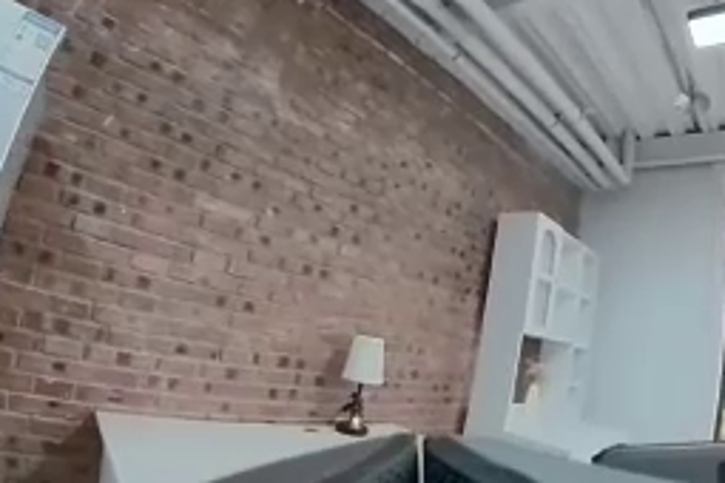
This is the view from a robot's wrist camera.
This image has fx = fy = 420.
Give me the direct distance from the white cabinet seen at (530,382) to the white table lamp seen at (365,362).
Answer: Straight line: 129.6 centimetres.
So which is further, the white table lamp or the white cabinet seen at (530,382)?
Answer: It's the white cabinet.
